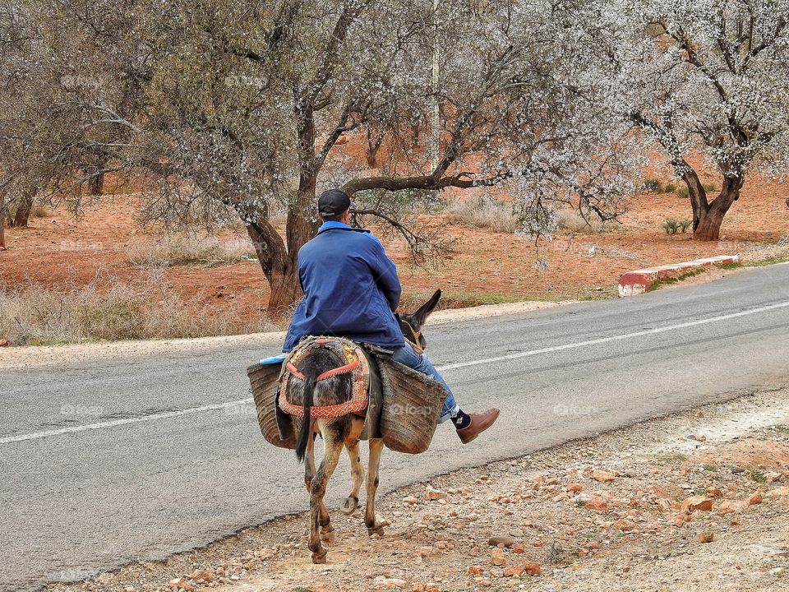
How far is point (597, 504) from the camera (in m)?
12.531
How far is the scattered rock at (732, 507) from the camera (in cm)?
1205.5
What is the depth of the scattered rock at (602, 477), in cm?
1360.9
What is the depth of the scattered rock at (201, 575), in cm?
1018.0
